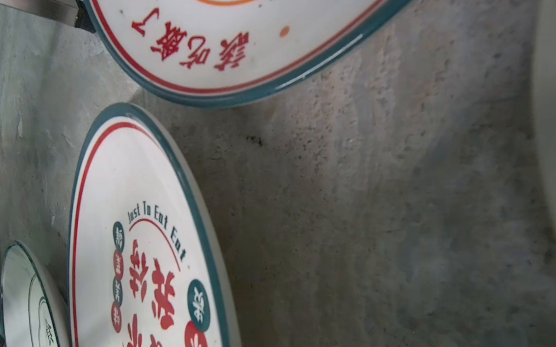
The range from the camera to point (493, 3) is 3.4 inches.
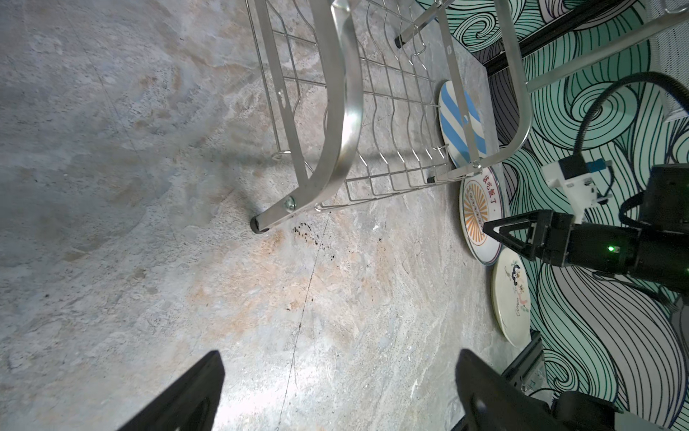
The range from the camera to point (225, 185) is 8.1 inches.
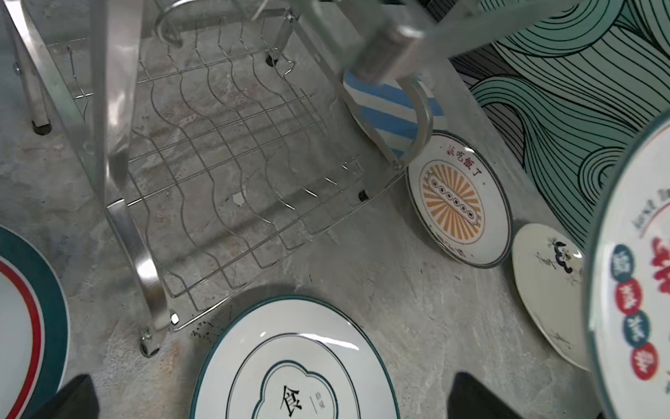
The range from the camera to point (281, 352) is 14.2 inches.
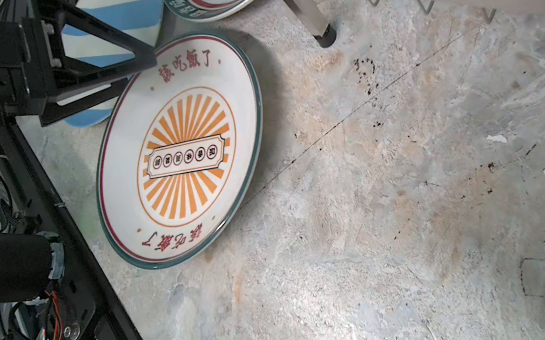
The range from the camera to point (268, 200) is 10.8 inches.
